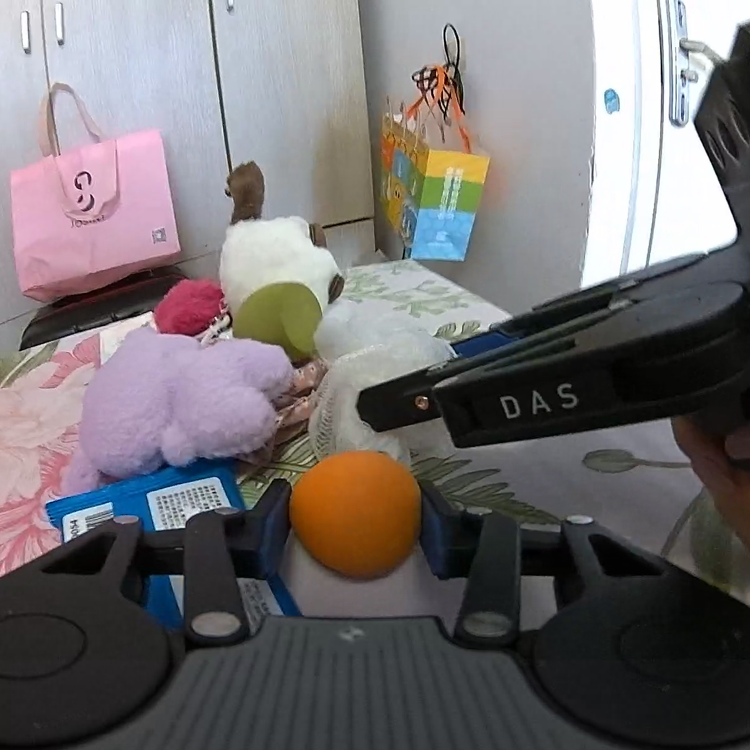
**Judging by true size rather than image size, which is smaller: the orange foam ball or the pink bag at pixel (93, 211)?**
The orange foam ball

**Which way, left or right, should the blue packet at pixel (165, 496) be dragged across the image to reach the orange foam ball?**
Right

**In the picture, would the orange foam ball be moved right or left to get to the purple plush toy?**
Left

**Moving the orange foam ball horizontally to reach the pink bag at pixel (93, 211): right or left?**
Left

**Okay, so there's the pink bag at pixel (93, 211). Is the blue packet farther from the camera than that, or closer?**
Closer

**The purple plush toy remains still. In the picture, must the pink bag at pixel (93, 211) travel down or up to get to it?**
Down

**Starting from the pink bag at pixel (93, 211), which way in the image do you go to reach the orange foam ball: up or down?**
Down

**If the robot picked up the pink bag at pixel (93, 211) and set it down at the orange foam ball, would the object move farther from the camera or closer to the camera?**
Closer

